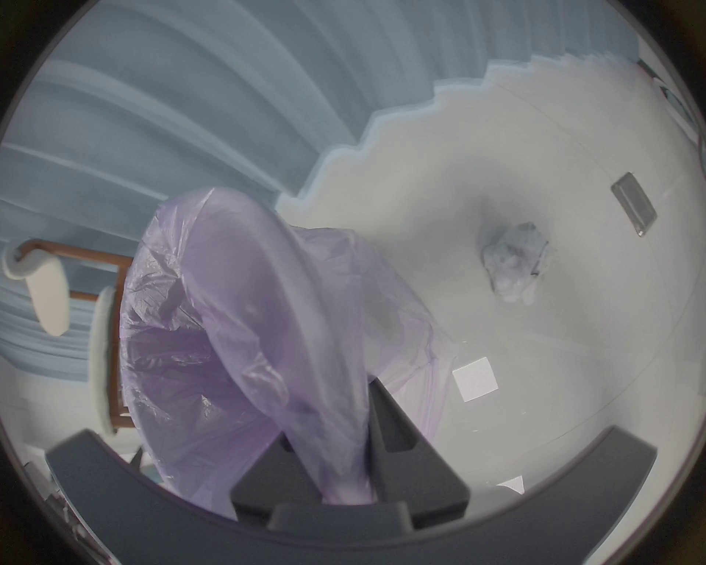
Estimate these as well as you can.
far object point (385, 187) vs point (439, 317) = Point (385, 187).
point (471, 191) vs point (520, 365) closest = Point (520, 365).
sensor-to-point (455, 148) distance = 318 millimeters.
